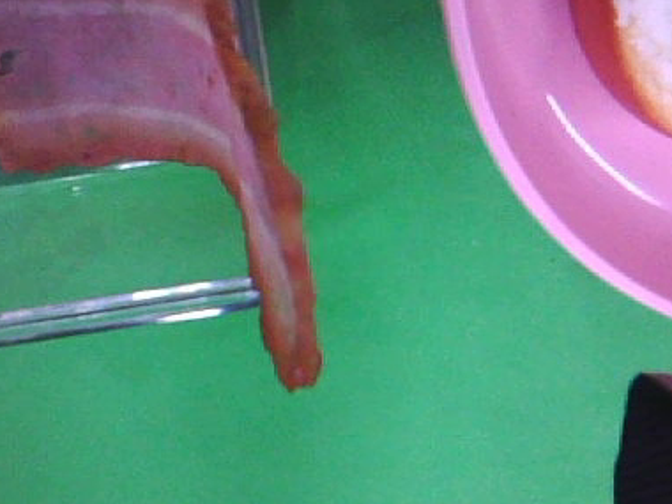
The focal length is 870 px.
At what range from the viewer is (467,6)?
5.97 inches

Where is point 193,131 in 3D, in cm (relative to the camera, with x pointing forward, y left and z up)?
(17.7, 2.9, 2.5)

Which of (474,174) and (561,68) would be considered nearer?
(561,68)

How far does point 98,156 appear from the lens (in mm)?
184

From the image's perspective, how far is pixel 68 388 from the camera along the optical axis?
225mm

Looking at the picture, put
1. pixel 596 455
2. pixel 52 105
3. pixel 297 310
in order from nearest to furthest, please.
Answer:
pixel 297 310
pixel 52 105
pixel 596 455

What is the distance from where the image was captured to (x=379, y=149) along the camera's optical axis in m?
0.198

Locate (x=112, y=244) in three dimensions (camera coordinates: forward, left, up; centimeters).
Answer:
(20.3, 5.3, 0.2)

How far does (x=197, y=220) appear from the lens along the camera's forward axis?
20.2cm

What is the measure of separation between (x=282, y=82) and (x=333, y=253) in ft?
0.152

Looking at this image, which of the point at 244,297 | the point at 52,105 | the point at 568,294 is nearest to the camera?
the point at 244,297

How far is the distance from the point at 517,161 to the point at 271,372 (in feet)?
0.311

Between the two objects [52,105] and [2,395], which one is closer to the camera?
[52,105]

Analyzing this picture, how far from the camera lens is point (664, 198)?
199 millimetres

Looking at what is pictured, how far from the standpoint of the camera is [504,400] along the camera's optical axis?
24.4 cm

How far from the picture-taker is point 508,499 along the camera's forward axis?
266mm

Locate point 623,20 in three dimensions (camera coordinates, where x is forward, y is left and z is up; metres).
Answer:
(0.164, -0.053, 0.043)

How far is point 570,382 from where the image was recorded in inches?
9.58

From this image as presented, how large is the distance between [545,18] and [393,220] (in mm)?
59

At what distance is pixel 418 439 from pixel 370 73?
0.110 meters

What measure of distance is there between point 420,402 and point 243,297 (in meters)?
0.100

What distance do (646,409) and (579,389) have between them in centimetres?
13.1

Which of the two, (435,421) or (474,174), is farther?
(435,421)
